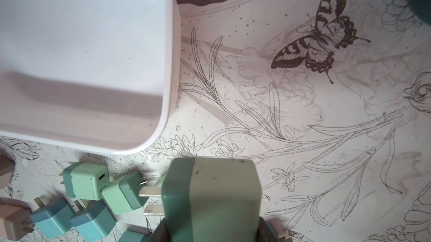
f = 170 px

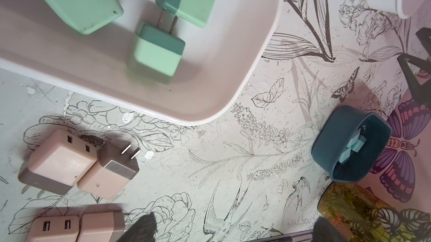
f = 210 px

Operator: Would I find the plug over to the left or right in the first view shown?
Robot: left
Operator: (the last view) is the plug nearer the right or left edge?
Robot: left
